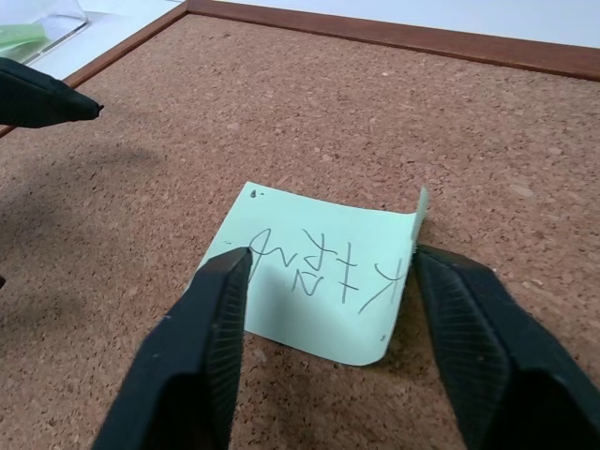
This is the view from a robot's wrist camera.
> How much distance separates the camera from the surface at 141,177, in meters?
~0.163m
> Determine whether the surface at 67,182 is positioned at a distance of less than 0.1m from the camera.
no
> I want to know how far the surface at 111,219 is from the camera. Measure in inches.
~5.9in
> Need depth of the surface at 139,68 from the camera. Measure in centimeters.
~23.5cm
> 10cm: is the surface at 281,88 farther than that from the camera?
yes
